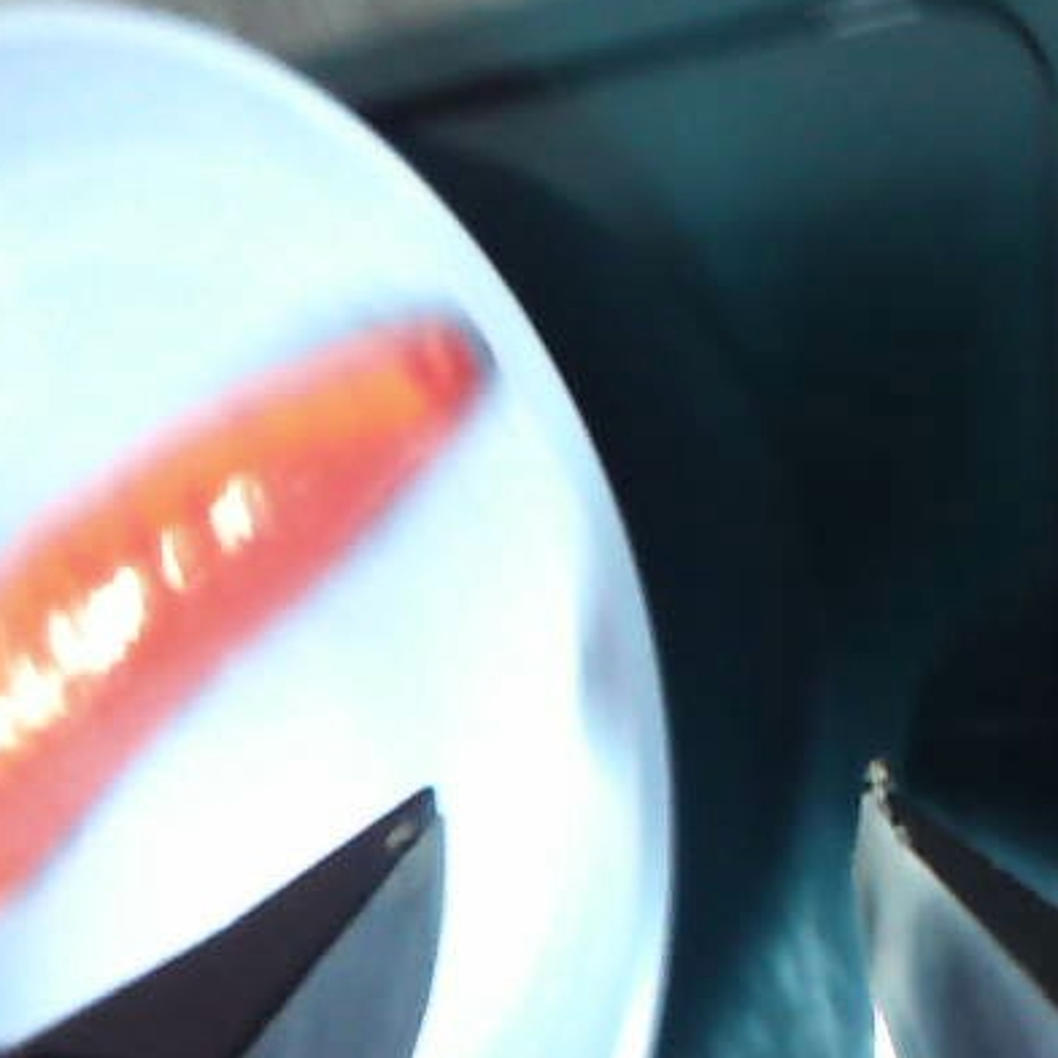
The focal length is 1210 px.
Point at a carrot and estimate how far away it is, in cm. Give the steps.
Pixel: (93, 727)
Opposite edges: (15, 543), (165, 720)
Apparent size = √((165 - 15)² + (720 - 543)²) = 232 px
Actual size ≈ 3.1 cm
Distance = focal length × actual size / apparent size = 1210 × 3.1 / 232 = 16.2 cm
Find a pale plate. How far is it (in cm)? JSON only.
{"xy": [495, 592], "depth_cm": 15.8}
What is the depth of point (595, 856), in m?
0.150
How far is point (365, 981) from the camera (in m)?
0.102
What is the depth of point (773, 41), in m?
0.143
